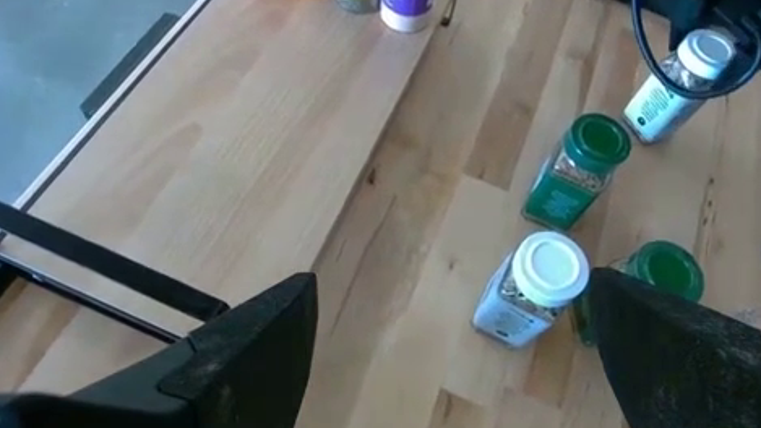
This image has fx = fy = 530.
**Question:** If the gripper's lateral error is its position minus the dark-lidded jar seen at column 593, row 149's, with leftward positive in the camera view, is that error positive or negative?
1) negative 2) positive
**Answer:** 2

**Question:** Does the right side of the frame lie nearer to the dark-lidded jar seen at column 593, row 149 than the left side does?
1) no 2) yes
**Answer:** 2

